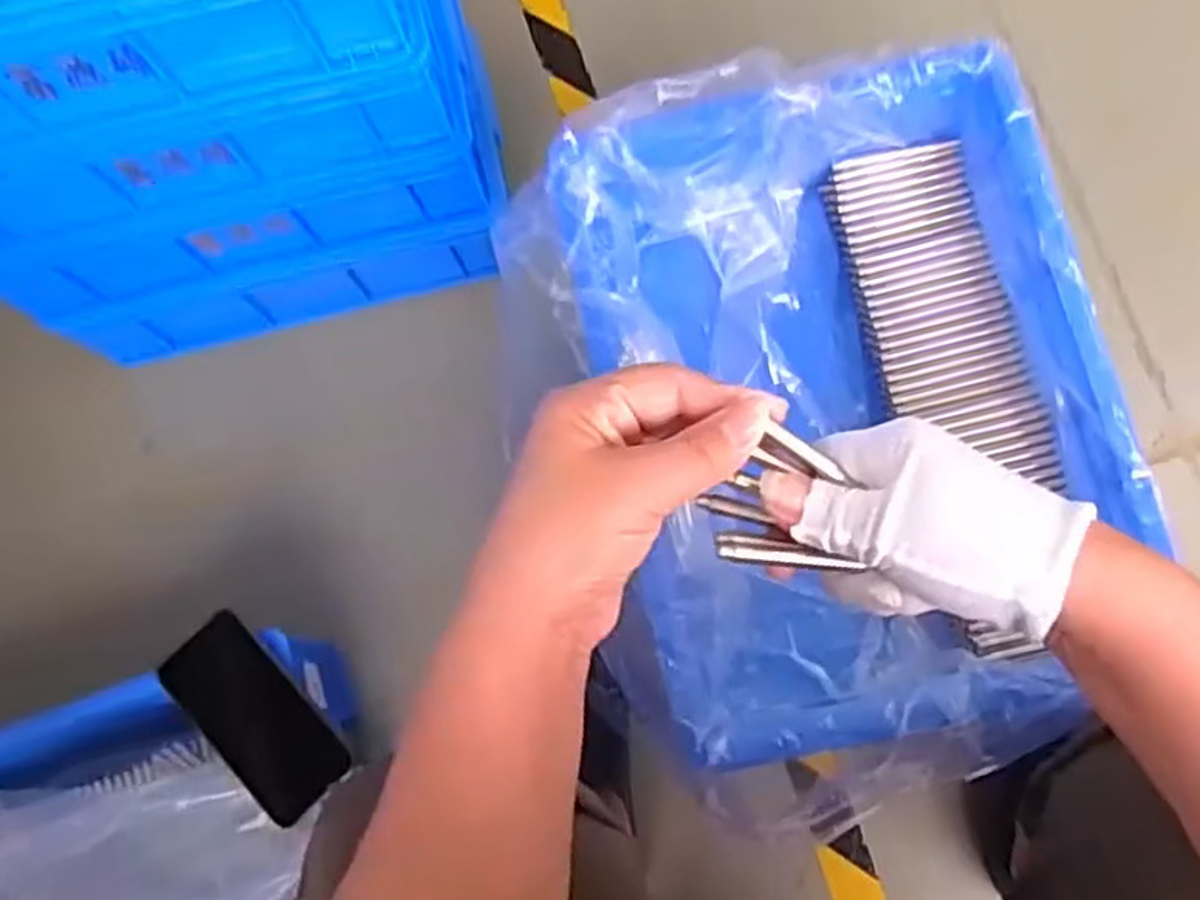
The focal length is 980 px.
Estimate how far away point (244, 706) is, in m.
0.735
